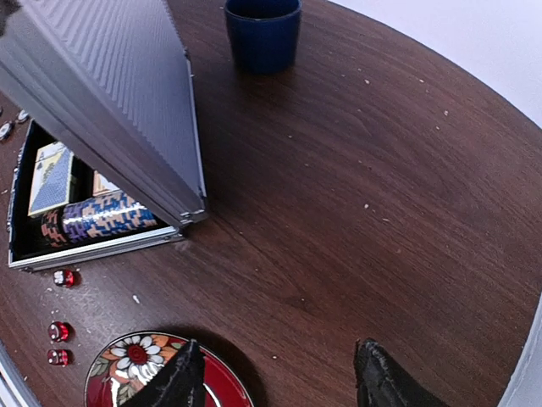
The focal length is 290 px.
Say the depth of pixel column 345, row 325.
Roughly 22.5 cm.
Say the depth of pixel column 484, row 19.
Roughly 27.5 cm.
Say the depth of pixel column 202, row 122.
Roughly 30.5 cm.
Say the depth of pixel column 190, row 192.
Roughly 19.2 cm.
